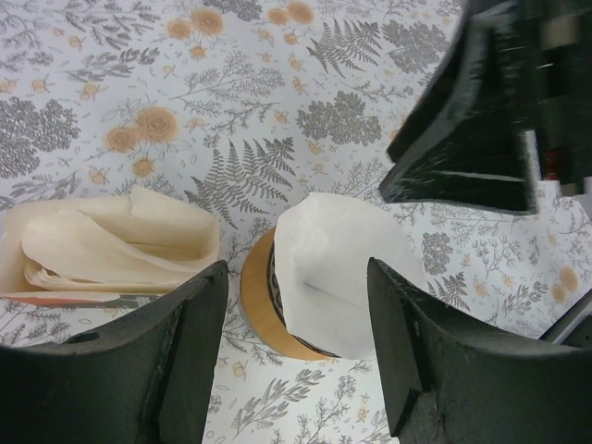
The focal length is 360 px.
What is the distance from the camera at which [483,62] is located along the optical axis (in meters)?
0.127

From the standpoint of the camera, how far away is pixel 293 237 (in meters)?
0.234

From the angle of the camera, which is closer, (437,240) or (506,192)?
(506,192)

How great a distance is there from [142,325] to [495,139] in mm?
155

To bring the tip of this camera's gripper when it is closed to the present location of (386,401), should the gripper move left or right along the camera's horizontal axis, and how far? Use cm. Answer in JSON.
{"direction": "right", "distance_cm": 2.9}

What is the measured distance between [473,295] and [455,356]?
49.1 centimetres

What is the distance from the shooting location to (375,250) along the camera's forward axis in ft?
0.793

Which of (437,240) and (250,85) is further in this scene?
(437,240)

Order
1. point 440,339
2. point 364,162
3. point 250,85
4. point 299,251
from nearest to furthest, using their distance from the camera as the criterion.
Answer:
1. point 440,339
2. point 299,251
3. point 250,85
4. point 364,162

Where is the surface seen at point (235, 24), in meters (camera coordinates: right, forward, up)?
(-0.090, 0.491, 0.271)

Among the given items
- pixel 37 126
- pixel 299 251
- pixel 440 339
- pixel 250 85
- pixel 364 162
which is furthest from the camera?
pixel 364 162

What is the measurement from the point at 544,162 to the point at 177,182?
0.345m

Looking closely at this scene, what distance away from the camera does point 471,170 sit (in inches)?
6.85

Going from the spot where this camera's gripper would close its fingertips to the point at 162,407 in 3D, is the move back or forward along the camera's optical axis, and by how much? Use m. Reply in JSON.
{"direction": "back", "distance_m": 0.071}

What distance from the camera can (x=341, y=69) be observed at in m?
0.536

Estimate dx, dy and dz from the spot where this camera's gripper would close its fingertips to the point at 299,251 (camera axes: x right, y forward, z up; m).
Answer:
(0.001, 0.088, 0.001)

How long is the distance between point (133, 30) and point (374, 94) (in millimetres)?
334

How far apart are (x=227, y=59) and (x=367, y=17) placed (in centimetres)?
26.9

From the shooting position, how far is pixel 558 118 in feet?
0.440

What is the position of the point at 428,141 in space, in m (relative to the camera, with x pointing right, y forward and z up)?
(0.060, 0.170, 0.038)

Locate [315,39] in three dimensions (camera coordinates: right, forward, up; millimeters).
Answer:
(21, 535, 273)

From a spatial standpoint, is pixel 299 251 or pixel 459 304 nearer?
pixel 299 251

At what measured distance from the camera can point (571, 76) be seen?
0.118 meters

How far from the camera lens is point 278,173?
44.9 centimetres

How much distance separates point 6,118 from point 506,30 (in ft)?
1.435

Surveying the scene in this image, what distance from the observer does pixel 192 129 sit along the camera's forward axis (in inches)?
16.75

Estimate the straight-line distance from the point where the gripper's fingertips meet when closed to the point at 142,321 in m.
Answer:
0.073
